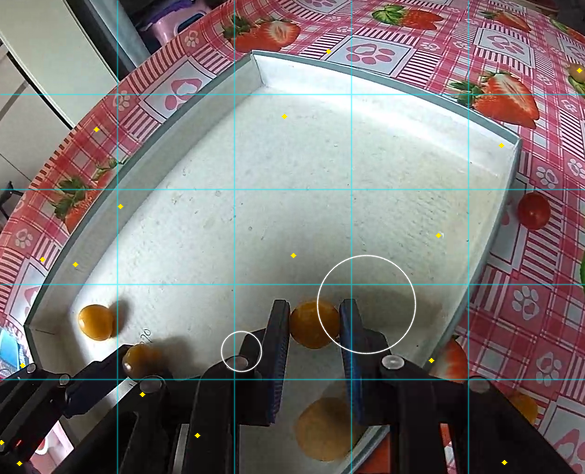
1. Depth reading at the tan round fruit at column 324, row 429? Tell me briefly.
Roughly 9.0 cm.
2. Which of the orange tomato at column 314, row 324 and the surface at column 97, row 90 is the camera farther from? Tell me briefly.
The surface at column 97, row 90 is deeper.
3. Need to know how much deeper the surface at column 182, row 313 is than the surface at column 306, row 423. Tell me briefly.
5.2 cm more distance.
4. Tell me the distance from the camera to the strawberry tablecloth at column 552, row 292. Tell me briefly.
10.6 cm or so.
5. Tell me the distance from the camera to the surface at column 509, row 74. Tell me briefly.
17.7 cm, roughly.
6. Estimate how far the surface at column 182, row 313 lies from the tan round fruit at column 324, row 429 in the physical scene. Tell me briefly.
Roughly 9.7 cm in a straight line.
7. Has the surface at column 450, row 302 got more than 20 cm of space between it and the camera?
Nope.
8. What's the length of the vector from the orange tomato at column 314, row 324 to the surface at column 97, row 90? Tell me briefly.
Around 124.1 cm.
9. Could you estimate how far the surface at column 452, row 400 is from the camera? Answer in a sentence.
The camera is 6.3 cm from the surface at column 452, row 400.
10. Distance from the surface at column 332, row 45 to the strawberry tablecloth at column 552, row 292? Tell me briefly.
That's roughly 28.0 cm.
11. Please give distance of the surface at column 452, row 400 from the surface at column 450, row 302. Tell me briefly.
approx 6.4 cm
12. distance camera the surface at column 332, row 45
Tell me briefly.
Roughly 23.9 cm.
